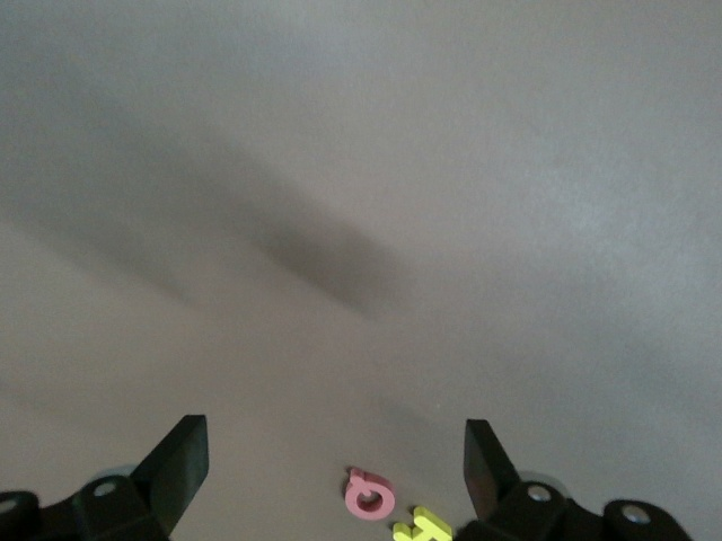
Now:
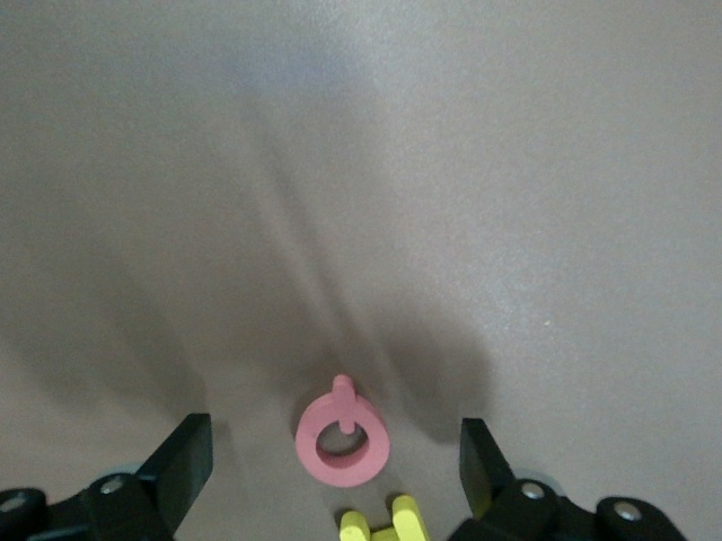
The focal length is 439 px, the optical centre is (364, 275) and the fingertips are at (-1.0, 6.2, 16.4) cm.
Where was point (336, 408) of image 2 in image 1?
[357, 486]
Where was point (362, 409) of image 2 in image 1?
[372, 483]
